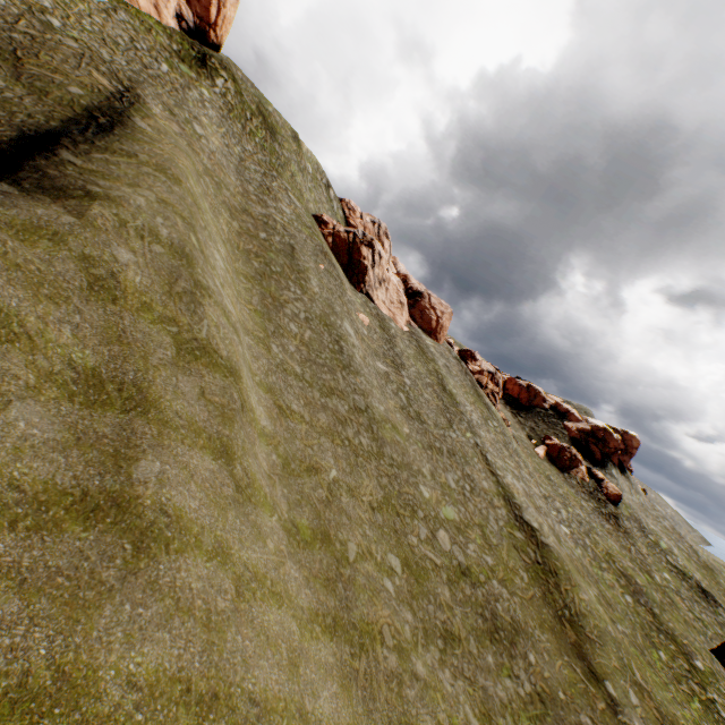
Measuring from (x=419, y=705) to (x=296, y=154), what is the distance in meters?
57.6

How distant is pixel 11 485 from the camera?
7.51 m

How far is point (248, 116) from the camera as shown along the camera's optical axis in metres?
43.2

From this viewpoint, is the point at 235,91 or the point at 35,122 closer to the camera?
the point at 35,122

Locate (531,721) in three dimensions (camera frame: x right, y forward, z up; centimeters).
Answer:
(869, 1861, -1841)

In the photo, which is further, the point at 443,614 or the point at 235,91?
the point at 235,91

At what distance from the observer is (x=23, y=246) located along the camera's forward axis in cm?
1012

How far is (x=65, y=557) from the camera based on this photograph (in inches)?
293

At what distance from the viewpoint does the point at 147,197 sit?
1575cm

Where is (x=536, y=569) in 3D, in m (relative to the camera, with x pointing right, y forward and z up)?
(13.53, 28.20, -16.08)

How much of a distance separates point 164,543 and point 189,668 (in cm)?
270

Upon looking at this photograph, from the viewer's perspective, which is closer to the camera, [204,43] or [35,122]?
[35,122]

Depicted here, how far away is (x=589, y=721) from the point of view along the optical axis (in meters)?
20.8

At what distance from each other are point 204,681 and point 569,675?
975 inches

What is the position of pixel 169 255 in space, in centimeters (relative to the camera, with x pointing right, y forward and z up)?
(-777, 1459, 431)

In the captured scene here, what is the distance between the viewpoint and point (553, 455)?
5688 cm

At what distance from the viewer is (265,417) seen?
678 inches

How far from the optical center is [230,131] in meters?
38.6

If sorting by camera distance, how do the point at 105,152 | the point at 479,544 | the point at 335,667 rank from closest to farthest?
the point at 335,667 < the point at 105,152 < the point at 479,544

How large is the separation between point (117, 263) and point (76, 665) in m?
11.0

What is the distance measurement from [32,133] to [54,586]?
20.0 meters

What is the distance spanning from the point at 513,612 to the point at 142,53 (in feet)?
174

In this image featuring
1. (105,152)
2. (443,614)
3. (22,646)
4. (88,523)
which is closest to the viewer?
(22,646)
